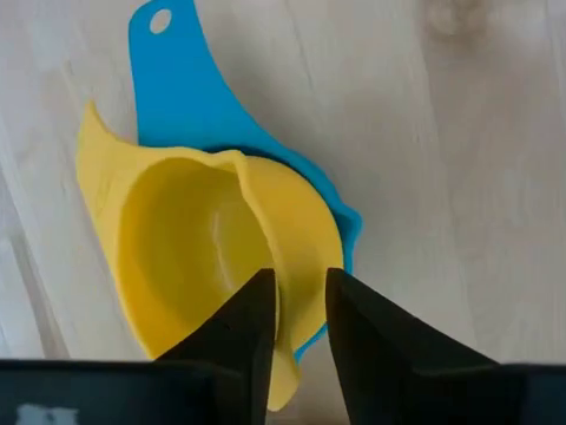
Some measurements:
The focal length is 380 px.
the point at (415, 340) depth (centimetres): 6.6
range to the point at (248, 61) (centimetres): 17.9
camera depth of the point at (462, 190) (centimetres): 17.3
closer one (the point at (21, 300), the point at (389, 268)): point at (389, 268)
est. distance the point at (248, 61) to the point at (415, 340) (centimetres): 15.1
